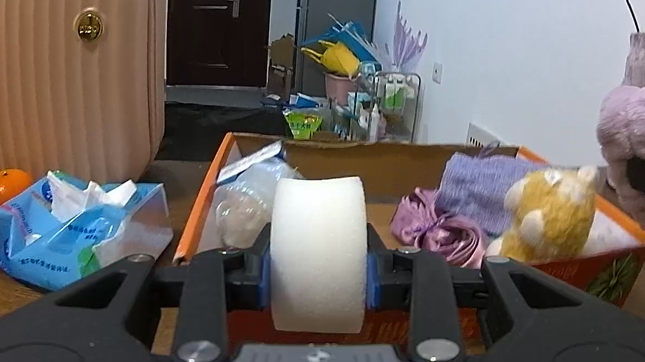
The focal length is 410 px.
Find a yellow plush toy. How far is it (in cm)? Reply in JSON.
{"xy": [550, 213], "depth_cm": 20.5}
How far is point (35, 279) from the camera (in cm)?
22.3
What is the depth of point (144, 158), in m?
0.387
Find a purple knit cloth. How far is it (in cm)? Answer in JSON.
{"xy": [481, 188], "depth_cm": 31.7}
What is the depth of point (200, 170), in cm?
48.2
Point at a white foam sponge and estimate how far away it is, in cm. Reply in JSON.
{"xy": [320, 249], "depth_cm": 11.6}
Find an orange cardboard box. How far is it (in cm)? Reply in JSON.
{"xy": [199, 205], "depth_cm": 24.9}
